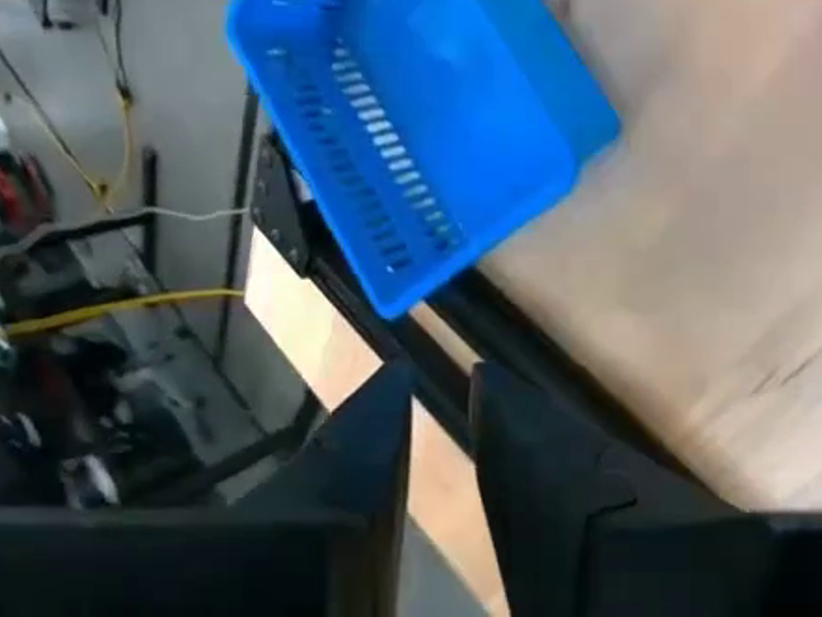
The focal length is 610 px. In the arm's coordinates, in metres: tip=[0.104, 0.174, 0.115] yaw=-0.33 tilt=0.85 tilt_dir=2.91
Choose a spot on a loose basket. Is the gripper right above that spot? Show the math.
Loose basket: pixel (420, 116)
Where the gripper would land: (746, 232)
Gap right in the picture: about -0.151 m
Gap up in the picture: about 0.019 m
Picture right, in the arm's axes = (cos(yaw), sin(yaw)) = (cos(-0.33), sin(-0.33)) = (0.946, -0.324)
Picture up, in the arm's axes = (-sin(yaw), cos(yaw)) = (0.324, 0.946)
Move = gap right * picture right + gap up * picture up = -0.151 * (0.946, -0.324) + 0.019 * (0.324, 0.946) = (-0.137, 0.067) m
Goal = tip + move = (0.104, 0.174) + (-0.137, 0.067) = (-0.033, 0.241) m
Length of the move = sqrt((-0.137)^2 + 0.067^2) = 0.153 m
Lined up (within 0.02 m)? 0.153 >= 0.02, so no
